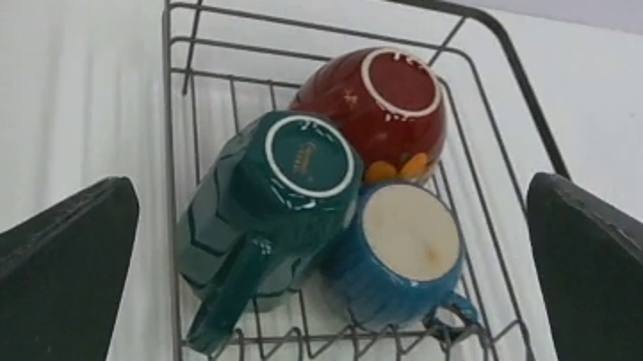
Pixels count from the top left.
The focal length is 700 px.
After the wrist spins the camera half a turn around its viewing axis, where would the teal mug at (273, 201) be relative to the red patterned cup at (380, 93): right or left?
Right
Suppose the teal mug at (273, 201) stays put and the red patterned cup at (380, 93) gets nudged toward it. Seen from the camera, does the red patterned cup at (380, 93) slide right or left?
Left
